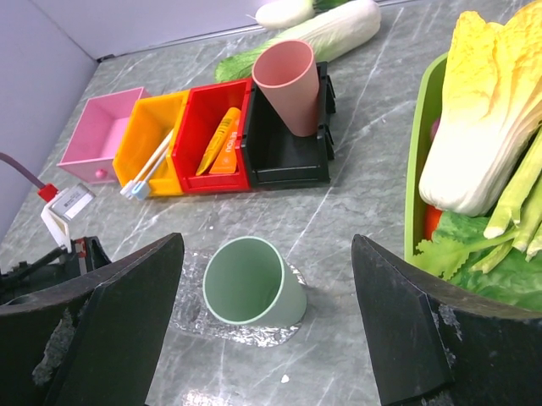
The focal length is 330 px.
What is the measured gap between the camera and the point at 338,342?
39.2 centimetres

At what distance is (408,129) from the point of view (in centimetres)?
48.4

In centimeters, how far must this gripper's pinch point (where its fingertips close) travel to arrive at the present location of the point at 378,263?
5.6

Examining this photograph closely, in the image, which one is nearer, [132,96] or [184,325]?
[184,325]

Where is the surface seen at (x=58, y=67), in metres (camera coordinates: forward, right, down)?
(0.849, -0.565, -0.345)

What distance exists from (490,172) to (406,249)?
0.349 ft

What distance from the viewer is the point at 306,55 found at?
0.454 m

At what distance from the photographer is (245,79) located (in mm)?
541

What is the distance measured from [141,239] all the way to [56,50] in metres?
0.627

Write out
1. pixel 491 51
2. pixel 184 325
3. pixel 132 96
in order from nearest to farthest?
pixel 491 51 < pixel 184 325 < pixel 132 96

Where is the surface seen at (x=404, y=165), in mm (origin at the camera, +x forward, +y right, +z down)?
(462, 177, -50)

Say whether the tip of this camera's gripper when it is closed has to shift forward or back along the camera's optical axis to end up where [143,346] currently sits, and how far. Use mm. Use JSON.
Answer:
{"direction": "back", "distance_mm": 43}

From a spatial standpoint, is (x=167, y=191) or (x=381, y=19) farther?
(x=381, y=19)

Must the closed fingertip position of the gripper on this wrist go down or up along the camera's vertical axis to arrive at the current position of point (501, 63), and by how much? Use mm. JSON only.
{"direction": "up", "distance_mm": 141}

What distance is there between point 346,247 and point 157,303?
0.349 metres

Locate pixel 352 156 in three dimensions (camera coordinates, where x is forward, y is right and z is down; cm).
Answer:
(49.7, 11.3, -6.6)

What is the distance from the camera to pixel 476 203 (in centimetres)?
31.4

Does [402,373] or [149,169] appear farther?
[149,169]

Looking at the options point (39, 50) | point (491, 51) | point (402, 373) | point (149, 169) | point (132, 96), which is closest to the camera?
point (402, 373)

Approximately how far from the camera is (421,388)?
0.076 meters

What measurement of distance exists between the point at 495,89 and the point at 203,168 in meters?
0.394

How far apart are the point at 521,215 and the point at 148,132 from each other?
0.591 metres

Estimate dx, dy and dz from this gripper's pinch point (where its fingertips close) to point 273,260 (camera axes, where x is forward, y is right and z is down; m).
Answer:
(0.228, 0.001, 0.049)

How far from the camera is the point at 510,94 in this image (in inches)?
11.55

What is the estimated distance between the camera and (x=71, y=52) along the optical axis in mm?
880

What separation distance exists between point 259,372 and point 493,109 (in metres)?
0.383

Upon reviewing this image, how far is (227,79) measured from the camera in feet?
1.859
